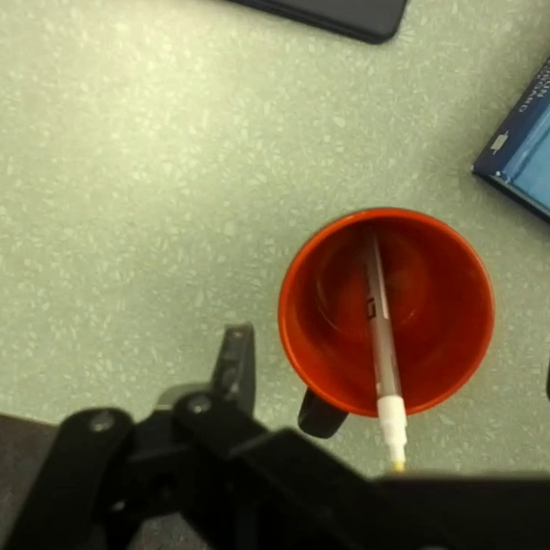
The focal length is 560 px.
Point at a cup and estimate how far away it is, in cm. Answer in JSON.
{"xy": [437, 279], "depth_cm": 28.5}
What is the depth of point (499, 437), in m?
0.325
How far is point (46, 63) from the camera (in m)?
0.301
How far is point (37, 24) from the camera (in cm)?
29.8
